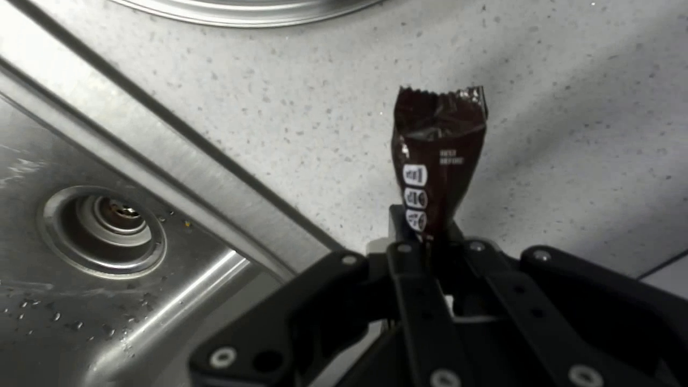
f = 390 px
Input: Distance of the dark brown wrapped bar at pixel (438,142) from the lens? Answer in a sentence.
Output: The z-distance from the camera to the dark brown wrapped bar at pixel (438,142) is 12.5 cm.
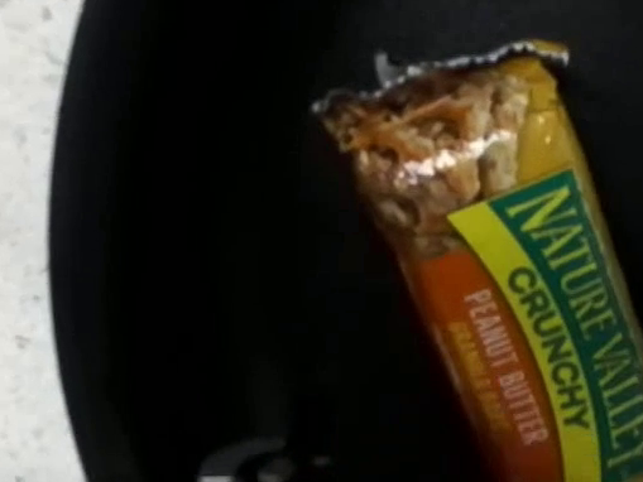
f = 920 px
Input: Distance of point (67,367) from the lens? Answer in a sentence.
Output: The z-distance from the camera to point (67,367) is 15.7 cm.
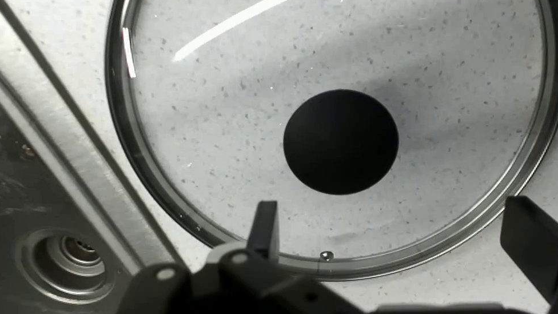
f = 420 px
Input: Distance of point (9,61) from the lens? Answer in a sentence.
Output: The z-distance from the camera to point (9,61) is 27.3 cm.
